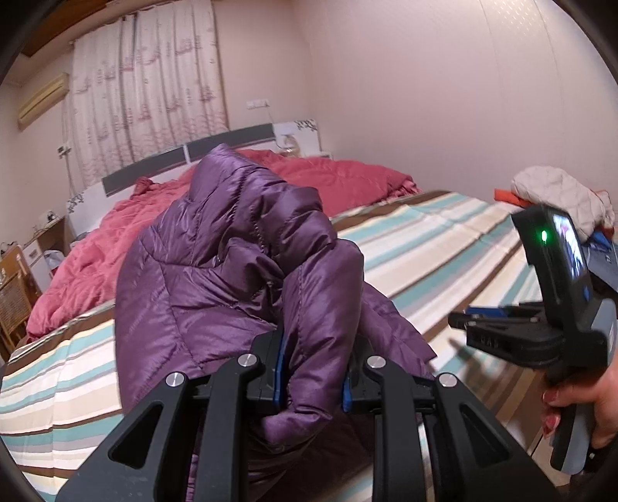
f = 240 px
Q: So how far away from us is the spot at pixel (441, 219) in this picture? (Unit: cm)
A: 57.7 centimetres
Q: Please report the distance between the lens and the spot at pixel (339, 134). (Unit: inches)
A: 87.7 inches
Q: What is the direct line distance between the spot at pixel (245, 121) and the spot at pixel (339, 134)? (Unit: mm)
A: 1018 millimetres
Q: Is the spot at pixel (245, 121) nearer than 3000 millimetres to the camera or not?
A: yes
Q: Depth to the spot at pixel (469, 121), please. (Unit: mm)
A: 1016 millimetres
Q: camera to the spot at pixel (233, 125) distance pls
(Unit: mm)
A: 2136 millimetres
